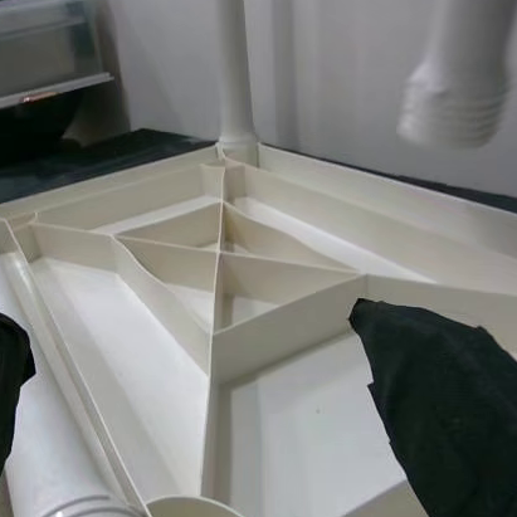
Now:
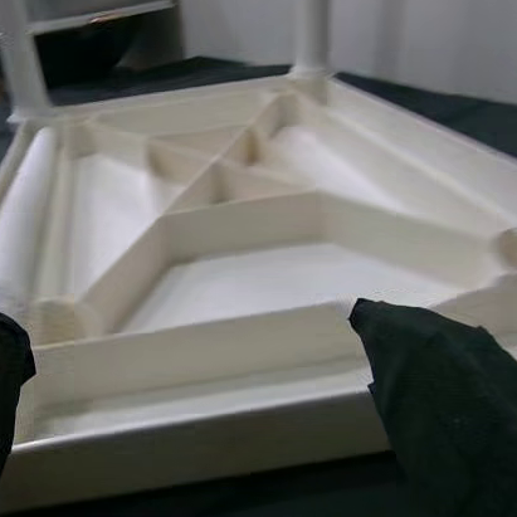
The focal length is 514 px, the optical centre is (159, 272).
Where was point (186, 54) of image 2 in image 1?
[132, 126]
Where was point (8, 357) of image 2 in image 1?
on the gripper
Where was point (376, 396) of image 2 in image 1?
on the gripper
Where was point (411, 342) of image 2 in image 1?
on the gripper
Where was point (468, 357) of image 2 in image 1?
on the gripper
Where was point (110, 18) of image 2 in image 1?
[46, 94]
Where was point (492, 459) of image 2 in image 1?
on the gripper
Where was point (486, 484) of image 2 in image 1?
on the gripper
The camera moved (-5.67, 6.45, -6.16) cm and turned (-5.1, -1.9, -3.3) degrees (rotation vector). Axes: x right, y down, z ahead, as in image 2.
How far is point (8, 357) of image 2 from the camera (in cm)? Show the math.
Same point in image 1: it moves with the camera, so can't triangulate
Estimated depth ≈ 9.4 cm
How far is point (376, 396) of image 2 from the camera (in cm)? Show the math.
Same point in image 1: it moves with the camera, so can't triangulate
Estimated depth ≈ 9.5 cm
